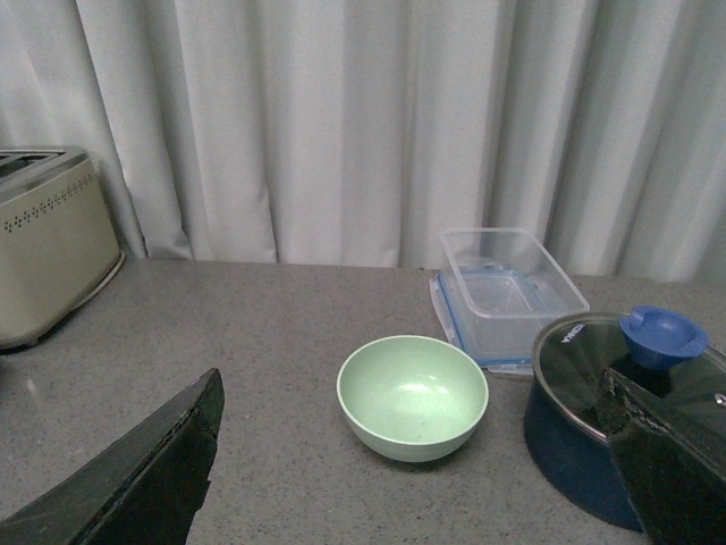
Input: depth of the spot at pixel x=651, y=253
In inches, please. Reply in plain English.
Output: The estimated depth of the spot at pixel x=651, y=253 from the camera is 26.8 inches.
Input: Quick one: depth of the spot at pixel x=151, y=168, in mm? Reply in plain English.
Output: The spot at pixel x=151, y=168 sits 628 millimeters from the camera.
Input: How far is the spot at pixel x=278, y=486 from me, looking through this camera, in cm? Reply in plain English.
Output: From the lens, the spot at pixel x=278, y=486 is about 38.0 centimeters away.
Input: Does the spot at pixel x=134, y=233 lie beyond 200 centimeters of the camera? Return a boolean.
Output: false
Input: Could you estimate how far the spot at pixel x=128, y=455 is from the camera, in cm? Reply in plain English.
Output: Looking through the camera, the spot at pixel x=128, y=455 is about 7.4 centimeters away.
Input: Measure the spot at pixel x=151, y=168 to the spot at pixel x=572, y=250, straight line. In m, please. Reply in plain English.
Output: Measured point to point, the spot at pixel x=151, y=168 and the spot at pixel x=572, y=250 are 0.628 meters apart.
